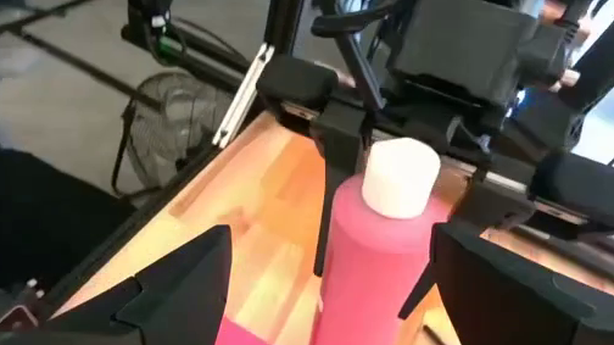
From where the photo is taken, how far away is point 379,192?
153 mm

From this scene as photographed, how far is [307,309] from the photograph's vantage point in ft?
1.356

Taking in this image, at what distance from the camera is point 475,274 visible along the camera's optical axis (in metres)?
0.087

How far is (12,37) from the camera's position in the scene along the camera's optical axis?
189.3cm

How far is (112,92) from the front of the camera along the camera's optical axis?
1777mm

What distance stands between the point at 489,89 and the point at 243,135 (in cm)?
45.5

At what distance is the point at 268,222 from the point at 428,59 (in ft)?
1.164

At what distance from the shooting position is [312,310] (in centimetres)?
41.4

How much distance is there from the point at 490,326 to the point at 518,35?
0.103m

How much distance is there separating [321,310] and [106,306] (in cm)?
14.2

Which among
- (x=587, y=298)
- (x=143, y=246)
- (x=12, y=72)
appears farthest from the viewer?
(x=12, y=72)

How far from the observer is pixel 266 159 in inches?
21.55

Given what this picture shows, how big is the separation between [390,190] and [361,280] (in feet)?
0.134

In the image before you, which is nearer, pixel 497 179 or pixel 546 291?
pixel 546 291

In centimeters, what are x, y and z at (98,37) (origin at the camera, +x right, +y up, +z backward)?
(-108.1, 69.9, -204.0)

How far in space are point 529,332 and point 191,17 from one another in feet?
8.502

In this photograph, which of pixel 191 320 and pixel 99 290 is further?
pixel 99 290

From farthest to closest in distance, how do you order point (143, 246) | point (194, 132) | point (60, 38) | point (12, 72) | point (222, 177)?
1. point (60, 38)
2. point (194, 132)
3. point (12, 72)
4. point (222, 177)
5. point (143, 246)

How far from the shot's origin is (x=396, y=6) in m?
0.154

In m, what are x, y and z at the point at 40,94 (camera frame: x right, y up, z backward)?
(-1.139, 0.333, -1.678)

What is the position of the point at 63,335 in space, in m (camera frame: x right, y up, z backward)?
(-0.025, -0.017, -0.040)

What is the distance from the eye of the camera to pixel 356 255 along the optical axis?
158 millimetres

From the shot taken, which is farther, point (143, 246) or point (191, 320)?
point (143, 246)
